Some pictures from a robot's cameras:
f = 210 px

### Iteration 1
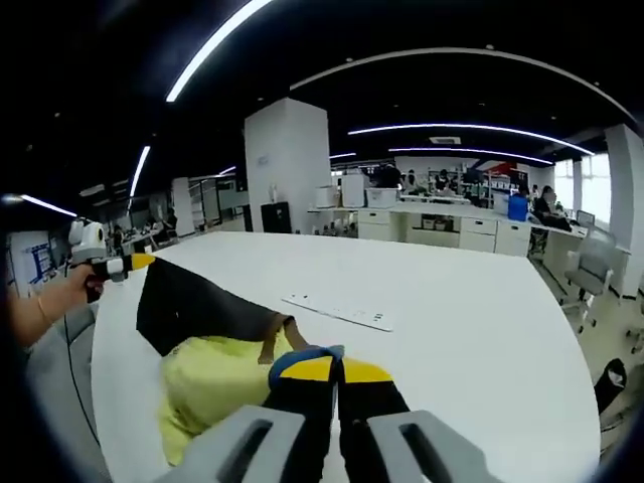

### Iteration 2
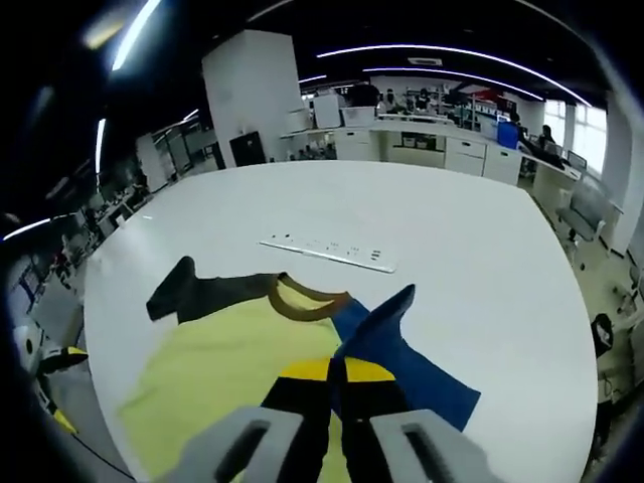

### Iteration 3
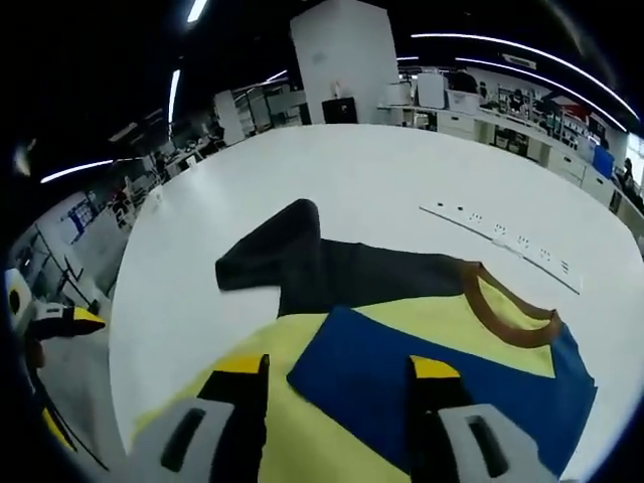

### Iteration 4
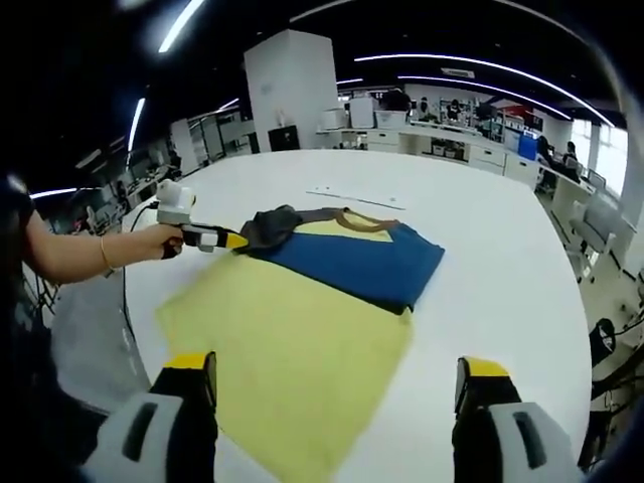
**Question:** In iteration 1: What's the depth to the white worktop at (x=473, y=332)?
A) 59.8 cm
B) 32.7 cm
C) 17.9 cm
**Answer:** B) 32.7 cm

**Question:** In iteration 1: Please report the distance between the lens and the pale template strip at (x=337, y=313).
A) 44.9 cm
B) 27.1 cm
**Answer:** A) 44.9 cm

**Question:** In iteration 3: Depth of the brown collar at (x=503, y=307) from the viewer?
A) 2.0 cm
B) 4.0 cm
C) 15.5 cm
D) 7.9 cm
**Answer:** C) 15.5 cm

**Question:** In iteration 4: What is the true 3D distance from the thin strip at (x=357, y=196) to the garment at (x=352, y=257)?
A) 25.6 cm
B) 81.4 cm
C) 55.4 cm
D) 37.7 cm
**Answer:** A) 25.6 cm

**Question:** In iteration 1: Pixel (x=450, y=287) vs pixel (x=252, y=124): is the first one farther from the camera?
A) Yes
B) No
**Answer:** B) No

